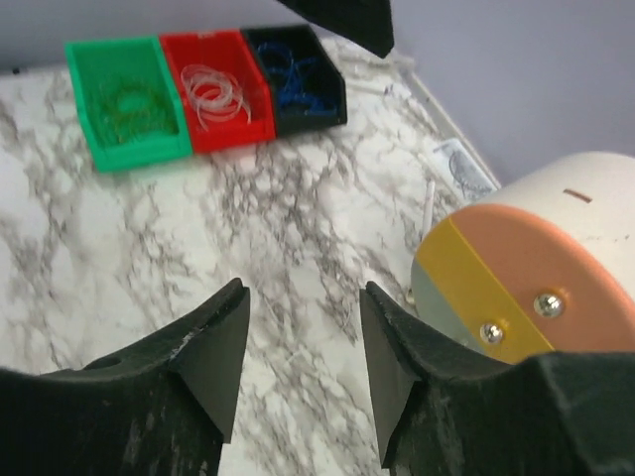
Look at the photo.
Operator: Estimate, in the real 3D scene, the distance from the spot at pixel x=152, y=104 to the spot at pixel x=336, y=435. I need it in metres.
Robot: approximately 0.526 m
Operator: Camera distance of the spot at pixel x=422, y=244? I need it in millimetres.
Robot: approximately 421 mm
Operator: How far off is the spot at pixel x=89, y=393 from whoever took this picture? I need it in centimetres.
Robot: approximately 4.7 cm
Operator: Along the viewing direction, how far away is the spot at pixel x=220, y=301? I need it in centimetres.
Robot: approximately 12.1 cm
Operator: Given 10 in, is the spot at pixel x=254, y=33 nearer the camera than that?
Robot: no
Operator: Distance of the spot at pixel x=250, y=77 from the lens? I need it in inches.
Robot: approximately 22.6 in
